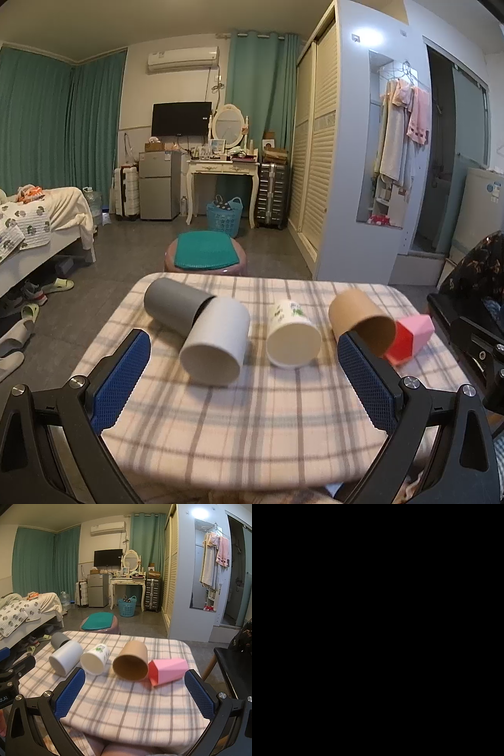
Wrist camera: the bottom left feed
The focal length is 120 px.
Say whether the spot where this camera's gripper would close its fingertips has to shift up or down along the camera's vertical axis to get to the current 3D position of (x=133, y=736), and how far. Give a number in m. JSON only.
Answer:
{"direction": "down", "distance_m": 0.157}

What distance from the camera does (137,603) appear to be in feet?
8.952

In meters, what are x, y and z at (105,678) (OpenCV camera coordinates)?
(-0.056, 0.130, 0.302)

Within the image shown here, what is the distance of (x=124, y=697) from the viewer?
246 mm

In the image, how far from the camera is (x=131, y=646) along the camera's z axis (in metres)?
0.300

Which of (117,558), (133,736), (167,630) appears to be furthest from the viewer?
(117,558)

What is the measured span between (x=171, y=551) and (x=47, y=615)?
84.13 inches

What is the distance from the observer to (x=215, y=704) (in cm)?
4.9

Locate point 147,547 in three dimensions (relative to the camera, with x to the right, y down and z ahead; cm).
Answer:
(45.6, -192.7, 227.7)

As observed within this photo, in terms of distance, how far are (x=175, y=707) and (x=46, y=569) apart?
3.976 metres

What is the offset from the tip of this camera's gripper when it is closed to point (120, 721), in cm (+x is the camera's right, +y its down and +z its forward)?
(-2.7, 14.1, 6.3)

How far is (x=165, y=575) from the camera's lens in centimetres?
226.6

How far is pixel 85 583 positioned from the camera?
8.491ft

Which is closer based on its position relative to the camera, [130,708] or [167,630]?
[130,708]

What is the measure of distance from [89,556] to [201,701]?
3.416m

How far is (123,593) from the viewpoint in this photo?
2.727 m

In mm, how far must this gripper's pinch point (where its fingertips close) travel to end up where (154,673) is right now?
163

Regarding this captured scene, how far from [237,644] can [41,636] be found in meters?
2.197

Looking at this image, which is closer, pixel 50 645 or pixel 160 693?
pixel 160 693

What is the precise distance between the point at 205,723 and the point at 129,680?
0.220 m

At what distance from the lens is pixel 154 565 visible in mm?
2420

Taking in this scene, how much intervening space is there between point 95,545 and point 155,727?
3.437 meters

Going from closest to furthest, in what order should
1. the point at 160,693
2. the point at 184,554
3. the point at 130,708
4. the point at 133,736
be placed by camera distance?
the point at 133,736, the point at 130,708, the point at 160,693, the point at 184,554

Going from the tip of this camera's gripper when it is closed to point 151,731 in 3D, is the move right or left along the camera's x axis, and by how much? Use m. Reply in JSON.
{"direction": "right", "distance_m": 0.033}

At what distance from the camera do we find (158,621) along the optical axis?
81.53 inches

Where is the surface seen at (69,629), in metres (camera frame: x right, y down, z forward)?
(-0.903, -0.014, 1.745)

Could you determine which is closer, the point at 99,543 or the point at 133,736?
the point at 133,736
